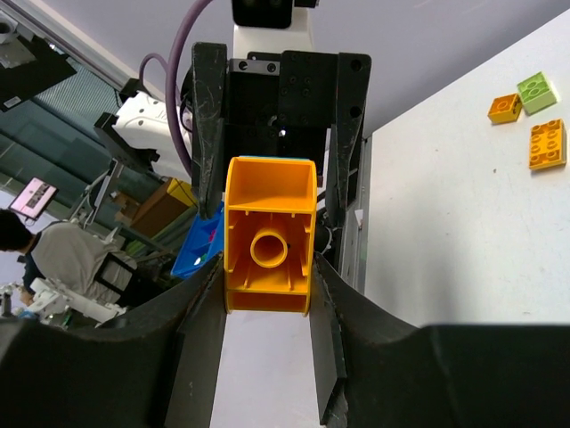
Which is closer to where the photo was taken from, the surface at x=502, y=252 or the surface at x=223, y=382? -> The surface at x=502, y=252
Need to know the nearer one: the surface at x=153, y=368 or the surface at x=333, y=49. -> The surface at x=153, y=368
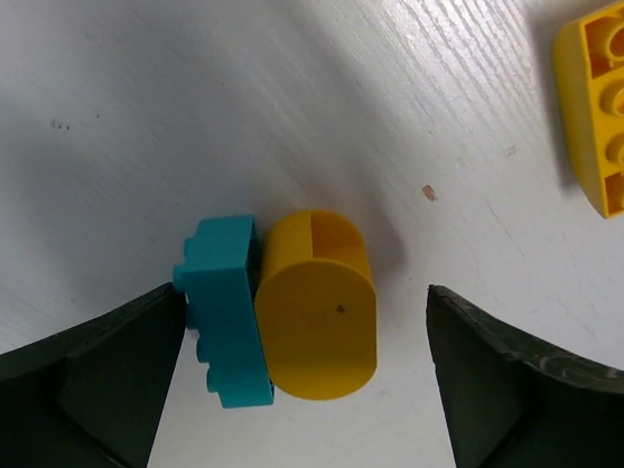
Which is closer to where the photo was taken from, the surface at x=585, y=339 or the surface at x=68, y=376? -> The surface at x=68, y=376
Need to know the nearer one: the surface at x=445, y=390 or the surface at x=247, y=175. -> The surface at x=445, y=390
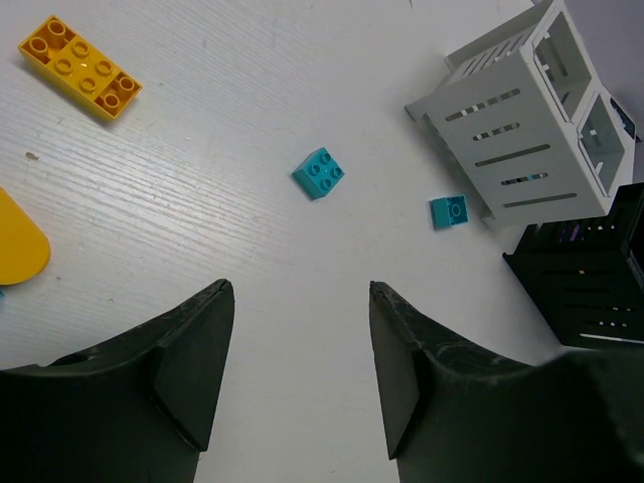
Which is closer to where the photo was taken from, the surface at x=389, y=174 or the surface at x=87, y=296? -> The surface at x=87, y=296
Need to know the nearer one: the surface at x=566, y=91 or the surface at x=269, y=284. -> The surface at x=269, y=284
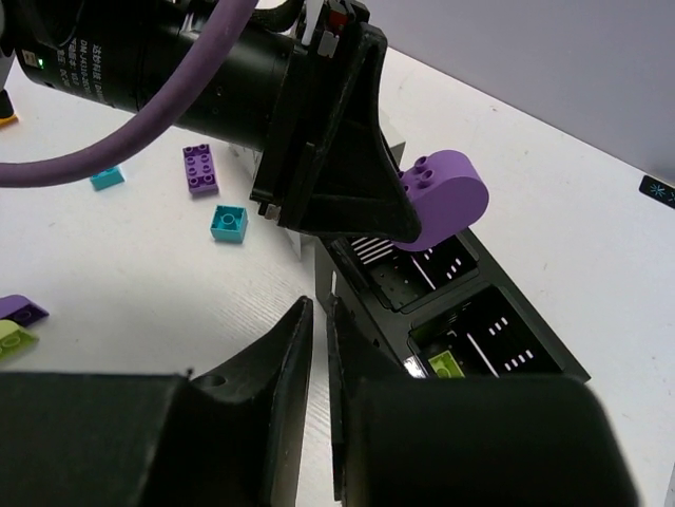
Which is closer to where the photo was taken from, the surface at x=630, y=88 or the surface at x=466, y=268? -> The surface at x=466, y=268
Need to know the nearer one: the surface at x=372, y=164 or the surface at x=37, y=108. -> The surface at x=372, y=164
